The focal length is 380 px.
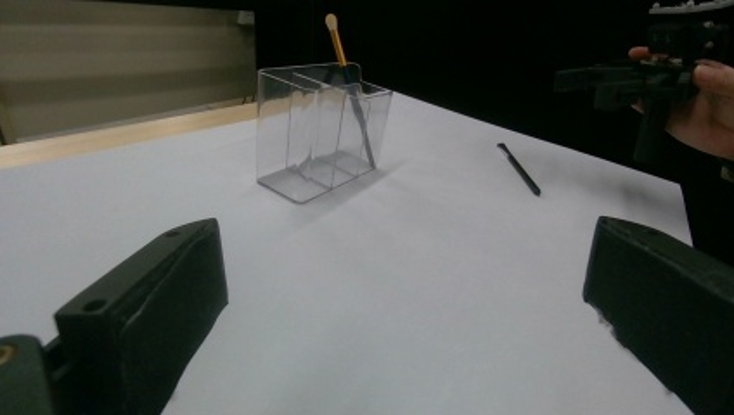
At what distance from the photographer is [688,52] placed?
0.372 metres

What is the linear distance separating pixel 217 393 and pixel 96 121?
1548 mm

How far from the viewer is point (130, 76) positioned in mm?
1381

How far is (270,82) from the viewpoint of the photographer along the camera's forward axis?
29.2 cm

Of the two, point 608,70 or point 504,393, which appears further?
point 608,70

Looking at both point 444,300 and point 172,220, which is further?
point 172,220

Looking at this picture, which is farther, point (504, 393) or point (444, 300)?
point (444, 300)

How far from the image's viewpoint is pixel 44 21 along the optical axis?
44.41 inches

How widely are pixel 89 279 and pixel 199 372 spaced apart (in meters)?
0.098

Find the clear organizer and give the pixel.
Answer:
[321, 130]

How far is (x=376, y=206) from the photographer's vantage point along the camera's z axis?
0.348 m

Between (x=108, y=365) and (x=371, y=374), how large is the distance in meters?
0.163

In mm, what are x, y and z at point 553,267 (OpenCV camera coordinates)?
(157, 50, 312)

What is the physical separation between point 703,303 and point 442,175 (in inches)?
14.58

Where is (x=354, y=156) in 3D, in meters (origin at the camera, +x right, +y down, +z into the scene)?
(-0.011, -0.049, 0.362)

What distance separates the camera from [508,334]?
23.8 cm

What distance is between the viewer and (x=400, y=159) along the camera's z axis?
1.473ft

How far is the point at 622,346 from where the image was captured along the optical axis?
246 mm
